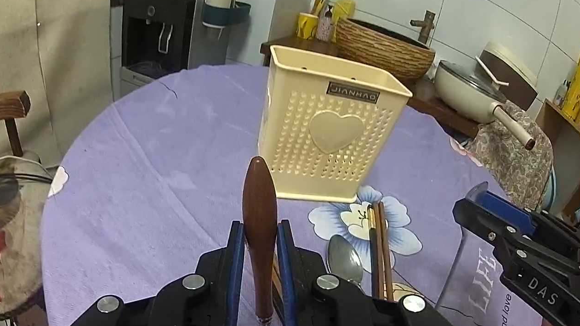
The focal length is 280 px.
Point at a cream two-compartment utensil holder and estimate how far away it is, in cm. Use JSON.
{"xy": [330, 113], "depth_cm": 25.8}
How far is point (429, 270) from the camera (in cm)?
26.0
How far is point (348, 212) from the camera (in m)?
0.322
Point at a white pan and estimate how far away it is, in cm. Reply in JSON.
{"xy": [460, 88], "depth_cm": 69.4}
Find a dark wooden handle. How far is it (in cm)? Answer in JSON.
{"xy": [258, 192], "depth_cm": 11.3}
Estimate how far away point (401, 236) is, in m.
0.301
